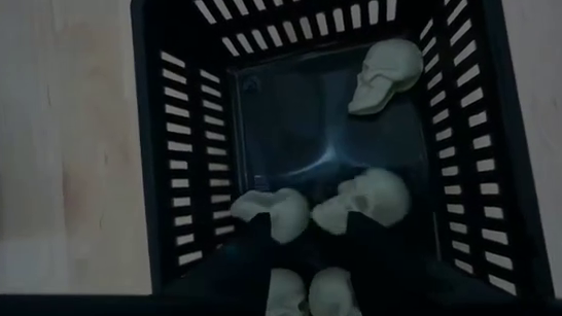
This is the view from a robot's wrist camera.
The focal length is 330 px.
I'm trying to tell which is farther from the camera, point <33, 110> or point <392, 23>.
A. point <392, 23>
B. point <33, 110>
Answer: B. point <33, 110>
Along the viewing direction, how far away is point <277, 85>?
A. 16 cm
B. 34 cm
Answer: A. 16 cm
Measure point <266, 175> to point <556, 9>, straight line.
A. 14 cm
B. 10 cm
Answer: A. 14 cm
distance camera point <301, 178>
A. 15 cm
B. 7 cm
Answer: A. 15 cm
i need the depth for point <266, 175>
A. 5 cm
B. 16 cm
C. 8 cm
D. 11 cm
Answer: B. 16 cm
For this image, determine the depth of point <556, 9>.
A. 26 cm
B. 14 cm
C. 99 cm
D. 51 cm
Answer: B. 14 cm
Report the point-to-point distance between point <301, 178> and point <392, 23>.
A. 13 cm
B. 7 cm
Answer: B. 7 cm
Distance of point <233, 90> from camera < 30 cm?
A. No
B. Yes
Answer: B. Yes
